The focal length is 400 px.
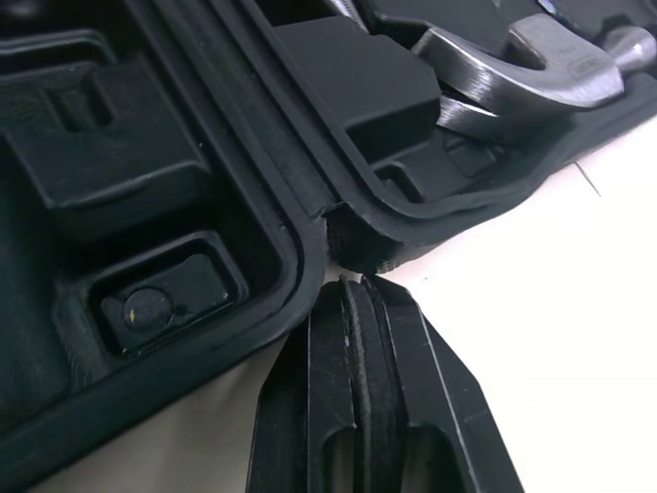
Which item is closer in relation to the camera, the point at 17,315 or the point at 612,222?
the point at 17,315

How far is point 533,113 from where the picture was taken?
0.398 feet

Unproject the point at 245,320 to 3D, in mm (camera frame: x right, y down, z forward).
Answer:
(-13, 12, 66)

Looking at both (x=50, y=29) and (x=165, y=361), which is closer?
(x=165, y=361)

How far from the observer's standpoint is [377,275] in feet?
0.306

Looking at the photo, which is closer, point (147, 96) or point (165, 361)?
point (165, 361)

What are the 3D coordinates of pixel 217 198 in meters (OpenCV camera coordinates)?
(-0.024, -0.010, 0.086)

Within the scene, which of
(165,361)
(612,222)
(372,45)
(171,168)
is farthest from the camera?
(612,222)

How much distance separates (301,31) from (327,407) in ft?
0.299

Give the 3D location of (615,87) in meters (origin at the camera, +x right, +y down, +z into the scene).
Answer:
(0.094, -0.052, 0.130)

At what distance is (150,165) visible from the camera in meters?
0.082

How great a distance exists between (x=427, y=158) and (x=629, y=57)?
9.5 centimetres

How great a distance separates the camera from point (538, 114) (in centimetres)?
12.2

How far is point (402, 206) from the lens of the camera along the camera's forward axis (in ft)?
0.274

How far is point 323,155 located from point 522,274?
84 millimetres

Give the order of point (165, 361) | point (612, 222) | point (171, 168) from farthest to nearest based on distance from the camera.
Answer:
1. point (612, 222)
2. point (171, 168)
3. point (165, 361)

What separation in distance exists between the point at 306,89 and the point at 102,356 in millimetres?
69

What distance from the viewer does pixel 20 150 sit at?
2.95 inches

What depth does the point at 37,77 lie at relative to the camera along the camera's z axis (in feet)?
0.281

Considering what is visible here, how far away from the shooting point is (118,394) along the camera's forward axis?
58 millimetres

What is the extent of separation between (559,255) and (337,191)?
0.099 m

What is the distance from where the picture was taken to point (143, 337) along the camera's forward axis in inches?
3.22

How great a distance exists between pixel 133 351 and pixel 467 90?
11.0cm
